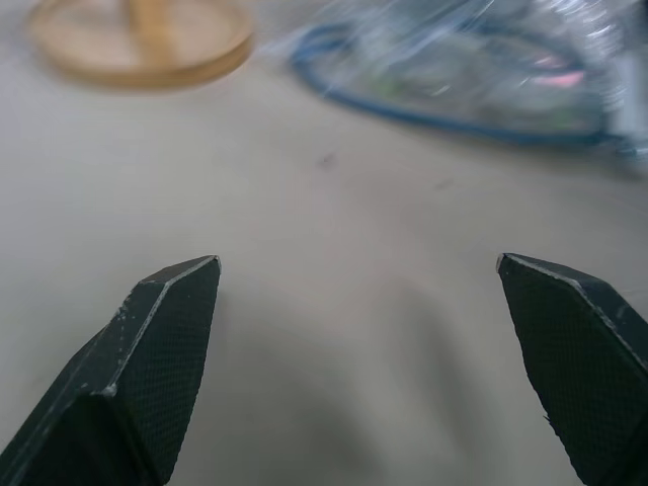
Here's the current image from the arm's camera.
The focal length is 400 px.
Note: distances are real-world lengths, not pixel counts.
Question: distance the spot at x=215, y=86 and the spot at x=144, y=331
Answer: roughly 18.6 centimetres

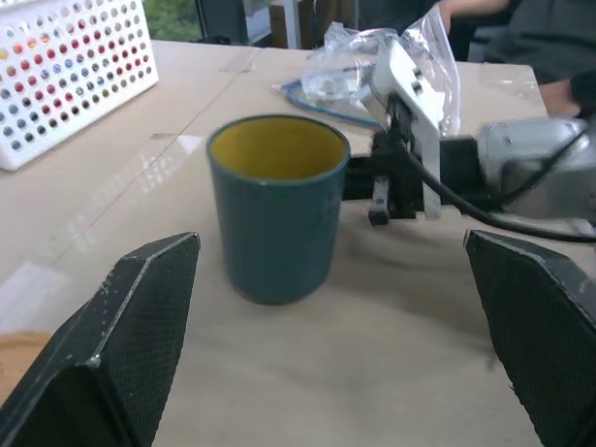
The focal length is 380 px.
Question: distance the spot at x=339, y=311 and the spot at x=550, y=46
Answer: roughly 97.0 centimetres

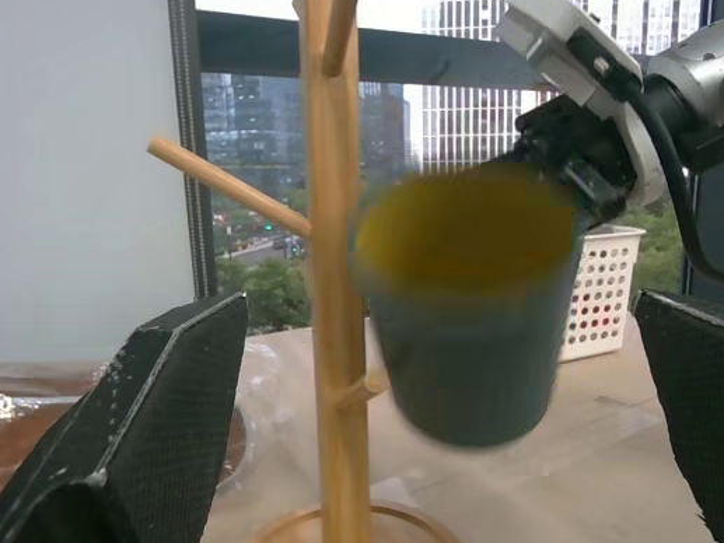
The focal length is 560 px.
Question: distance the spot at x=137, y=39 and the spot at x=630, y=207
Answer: roughly 64.1 centimetres

